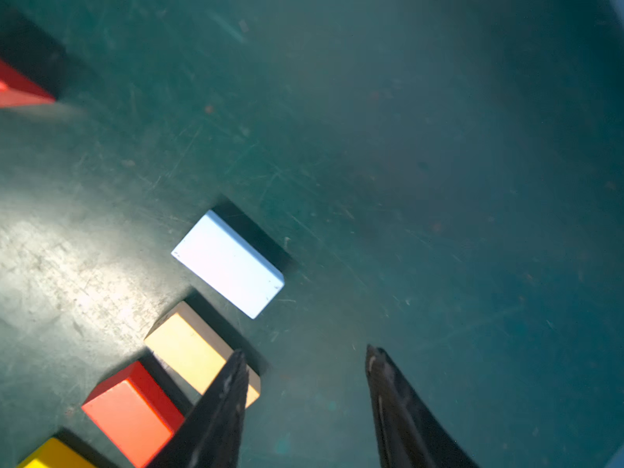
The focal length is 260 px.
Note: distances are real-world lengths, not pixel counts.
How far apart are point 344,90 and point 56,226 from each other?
0.181 meters

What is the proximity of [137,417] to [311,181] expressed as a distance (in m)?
0.171

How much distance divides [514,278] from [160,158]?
10.66 inches

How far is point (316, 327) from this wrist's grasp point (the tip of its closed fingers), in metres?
0.093

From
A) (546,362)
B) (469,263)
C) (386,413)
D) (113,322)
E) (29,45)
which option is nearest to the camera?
(386,413)

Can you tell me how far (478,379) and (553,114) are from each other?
0.204 m

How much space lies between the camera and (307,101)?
6.19 inches

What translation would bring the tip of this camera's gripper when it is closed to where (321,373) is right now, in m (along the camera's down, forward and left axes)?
(0.047, 0.101, -0.006)

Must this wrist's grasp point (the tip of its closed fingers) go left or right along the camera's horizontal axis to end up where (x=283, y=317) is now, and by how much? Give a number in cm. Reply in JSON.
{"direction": "left", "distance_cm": 2.1}

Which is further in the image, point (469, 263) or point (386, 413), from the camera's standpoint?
point (469, 263)

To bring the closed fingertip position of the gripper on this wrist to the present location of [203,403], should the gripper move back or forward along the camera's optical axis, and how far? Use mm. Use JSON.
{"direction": "back", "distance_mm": 37}

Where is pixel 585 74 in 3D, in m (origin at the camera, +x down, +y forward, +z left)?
(-0.109, 0.199, -0.201)

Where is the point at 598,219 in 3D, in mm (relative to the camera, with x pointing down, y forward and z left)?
(-12, 228, -237)

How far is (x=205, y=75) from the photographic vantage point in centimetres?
14.2

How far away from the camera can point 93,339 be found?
0.155 meters

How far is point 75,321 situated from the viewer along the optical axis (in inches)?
5.93

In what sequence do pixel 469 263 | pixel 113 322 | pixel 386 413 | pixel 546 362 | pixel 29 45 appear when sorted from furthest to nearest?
pixel 546 362 > pixel 469 263 > pixel 113 322 > pixel 29 45 > pixel 386 413

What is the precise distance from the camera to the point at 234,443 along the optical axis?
71 millimetres

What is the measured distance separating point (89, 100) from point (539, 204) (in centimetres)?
30.9

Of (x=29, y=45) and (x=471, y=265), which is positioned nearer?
(x=29, y=45)

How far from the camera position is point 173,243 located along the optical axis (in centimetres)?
15.5

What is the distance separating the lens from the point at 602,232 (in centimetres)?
23.2

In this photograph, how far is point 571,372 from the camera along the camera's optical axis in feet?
0.840

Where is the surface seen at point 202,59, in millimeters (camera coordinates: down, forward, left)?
(-90, 140, 61)

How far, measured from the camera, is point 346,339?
0.641 feet

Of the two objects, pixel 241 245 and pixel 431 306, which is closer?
pixel 241 245
